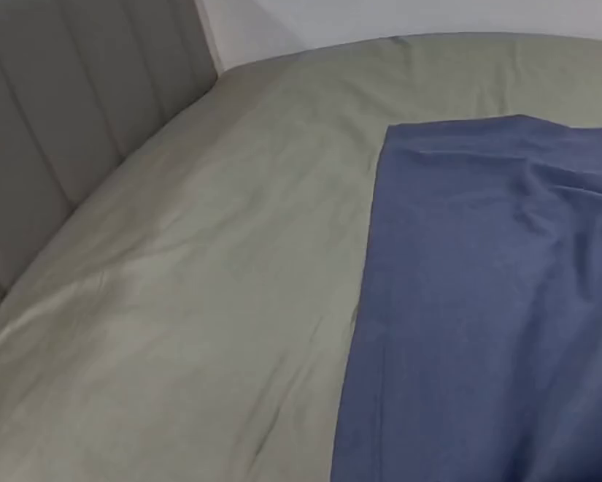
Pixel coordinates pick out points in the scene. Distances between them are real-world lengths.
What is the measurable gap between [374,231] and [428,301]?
84 millimetres

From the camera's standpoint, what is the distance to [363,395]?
0.651ft

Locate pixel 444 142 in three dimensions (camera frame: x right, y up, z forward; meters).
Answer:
(0.137, 0.103, 0.396)

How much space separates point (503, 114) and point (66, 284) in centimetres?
50.2

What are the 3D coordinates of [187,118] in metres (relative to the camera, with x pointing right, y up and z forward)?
(-0.212, 0.227, 0.745)

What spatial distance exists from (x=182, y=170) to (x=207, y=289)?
26.2cm

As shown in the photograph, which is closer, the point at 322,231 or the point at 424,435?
the point at 424,435

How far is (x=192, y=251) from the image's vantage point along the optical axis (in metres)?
0.354

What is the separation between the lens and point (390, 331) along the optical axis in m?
0.227

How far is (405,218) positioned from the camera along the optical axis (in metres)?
0.309

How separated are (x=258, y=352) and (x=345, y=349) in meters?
0.053

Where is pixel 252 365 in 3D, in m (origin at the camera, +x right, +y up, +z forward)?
(-0.030, -0.071, 0.235)

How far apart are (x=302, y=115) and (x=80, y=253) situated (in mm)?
324

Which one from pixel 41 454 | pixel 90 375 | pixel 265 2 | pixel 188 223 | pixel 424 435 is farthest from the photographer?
pixel 265 2

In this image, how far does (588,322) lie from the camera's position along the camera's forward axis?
7.44 inches

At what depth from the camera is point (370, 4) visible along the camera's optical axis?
0.920 m

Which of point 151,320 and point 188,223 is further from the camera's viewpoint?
point 188,223

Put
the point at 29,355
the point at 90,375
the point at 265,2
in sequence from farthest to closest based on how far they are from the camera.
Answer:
the point at 265,2 → the point at 29,355 → the point at 90,375

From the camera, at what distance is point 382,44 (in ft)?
2.893

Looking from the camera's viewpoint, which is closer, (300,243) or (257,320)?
(257,320)

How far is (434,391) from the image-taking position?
0.188 metres

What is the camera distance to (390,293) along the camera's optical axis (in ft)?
0.823

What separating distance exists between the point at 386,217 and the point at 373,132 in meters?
0.176
